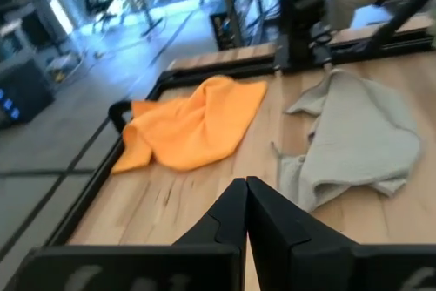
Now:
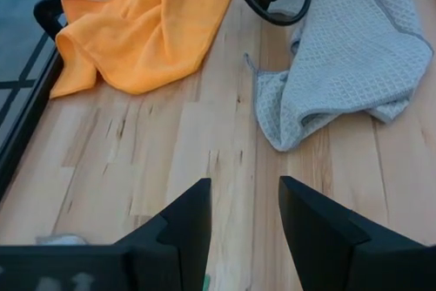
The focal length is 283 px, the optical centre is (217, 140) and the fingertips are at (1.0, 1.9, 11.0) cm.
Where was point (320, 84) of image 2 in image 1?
[331, 163]
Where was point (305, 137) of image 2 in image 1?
[320, 205]
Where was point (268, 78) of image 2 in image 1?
[289, 160]
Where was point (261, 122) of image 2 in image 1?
[283, 192]
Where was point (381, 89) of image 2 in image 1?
[381, 168]
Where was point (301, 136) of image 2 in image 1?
[316, 204]
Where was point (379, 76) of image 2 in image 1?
[380, 158]
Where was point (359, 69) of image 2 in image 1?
[363, 153]
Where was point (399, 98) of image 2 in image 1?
[396, 176]
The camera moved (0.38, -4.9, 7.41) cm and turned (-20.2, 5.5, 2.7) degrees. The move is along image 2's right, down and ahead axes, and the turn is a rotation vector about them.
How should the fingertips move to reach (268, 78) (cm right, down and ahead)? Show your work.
Same point in image 1: (289, 160)
Lens distortion: small
Corrected for the turn = (289, 160) rotated by (20.2, -5.5, -2.7) degrees = (261, 56)
Shift in y = 56 - 78 = -22 px
Pixels from centre = 56 - 140 = -84 px
Depth = (focal length * move down - pixels from centre * move ahead) / shift = (283 * (-4.9) - (-84) * 7.41) / (-22) = (-1386.7 - (-622.44)) / (-22) = -764.26 / (-22) = 34.7 cm
Right of the camera = (x - centre x) * depth / focal length = (268 - 217) * 34.7 / 283 = 6.3 cm
Down from the camera = (y - centre y) * depth / focal length = (78 - 140) * 34.7 / 283 = -7.6 cm
Offset = (right, down, depth) - fingertips = (6.3, -7.6, 34.7) - (1.0, 1.9, 11.0) = (5.3, -9.5, 23.7) cm
Between the fingers? no
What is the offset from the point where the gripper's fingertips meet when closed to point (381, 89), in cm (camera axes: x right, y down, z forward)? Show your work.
Same point in image 1: (381, 168)
Lens distortion: small
Corrected for the turn = (381, 168) rotated by (20.2, -5.5, -2.7) degrees = (350, 60)
Shift in x = 350 - 381 = -31 px
Pixels from centre = 350 - 217 = 133 px
Depth = (focal length * move right - pixels from centre * move ahead) / shift = (283 * 0.38 - 133 * 7.41) / (-31) = (107.54 - 985.53) / (-31) = -877.99 / (-31) = 28.3 cm
Right of the camera ≈ 16.6 cm
Down from the camera ≈ -5.2 cm
Offset = (right, down, depth) - fingertips = (16.6, -5.2, 28.3) - (1.0, 1.9, 11.0) = (15.6, -7.1, 17.3) cm
Between the fingers? no
